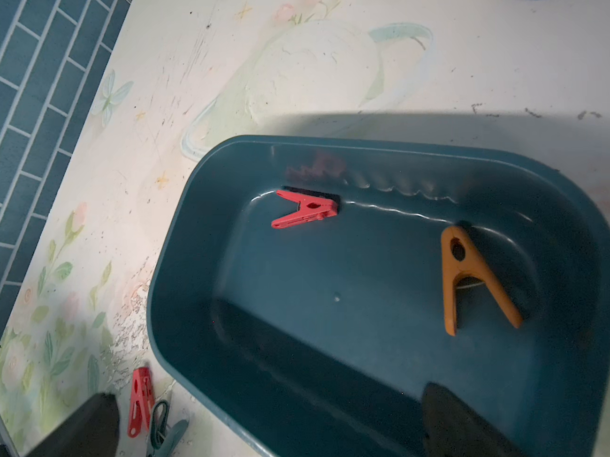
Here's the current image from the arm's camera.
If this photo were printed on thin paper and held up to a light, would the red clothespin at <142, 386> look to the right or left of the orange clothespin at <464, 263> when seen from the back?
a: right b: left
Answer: a: right
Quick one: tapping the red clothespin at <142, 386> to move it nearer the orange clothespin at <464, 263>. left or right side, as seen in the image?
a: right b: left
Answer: b: left
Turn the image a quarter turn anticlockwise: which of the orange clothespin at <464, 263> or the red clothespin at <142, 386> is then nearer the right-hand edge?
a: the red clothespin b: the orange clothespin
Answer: a: the red clothespin
